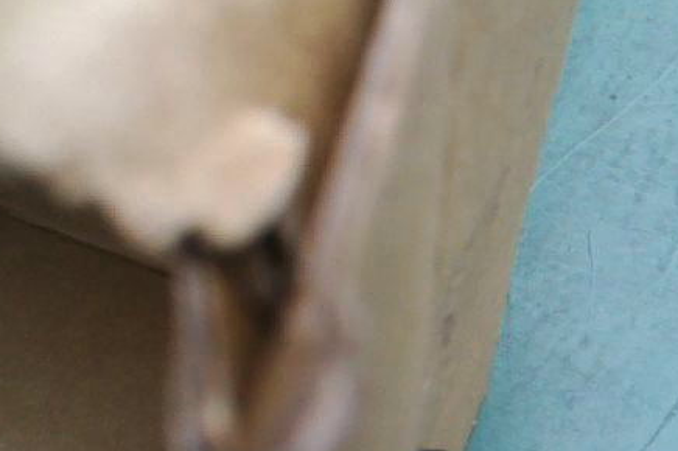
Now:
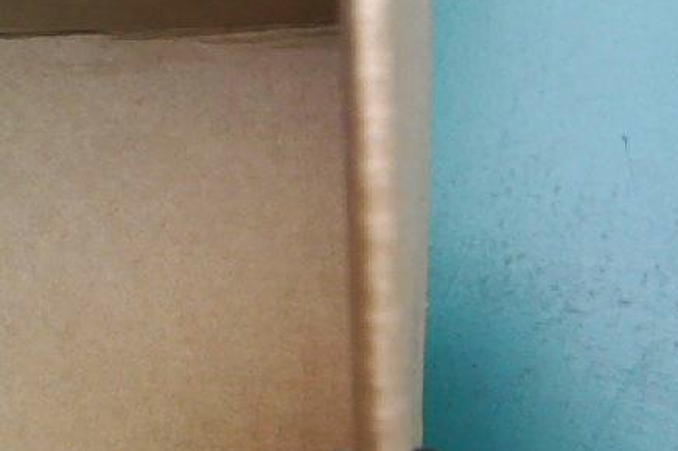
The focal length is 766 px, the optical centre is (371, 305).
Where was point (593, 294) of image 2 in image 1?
out of view
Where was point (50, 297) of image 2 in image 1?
out of view
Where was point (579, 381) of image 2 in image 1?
out of view
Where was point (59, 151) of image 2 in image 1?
out of view
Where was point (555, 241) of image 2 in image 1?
out of view
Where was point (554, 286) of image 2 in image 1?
out of view
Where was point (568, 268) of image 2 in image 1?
out of view
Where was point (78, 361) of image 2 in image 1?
out of view
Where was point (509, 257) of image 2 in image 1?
out of view
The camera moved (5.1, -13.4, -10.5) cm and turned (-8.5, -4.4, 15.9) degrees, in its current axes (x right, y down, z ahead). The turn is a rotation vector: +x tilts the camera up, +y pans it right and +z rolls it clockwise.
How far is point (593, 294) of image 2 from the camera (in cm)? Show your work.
Same point in image 1: out of view, so can't triangulate
Depth ≈ 32.2 cm
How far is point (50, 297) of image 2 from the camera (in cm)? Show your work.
Same point in image 1: out of view, so can't triangulate
Depth ≈ 18.6 cm
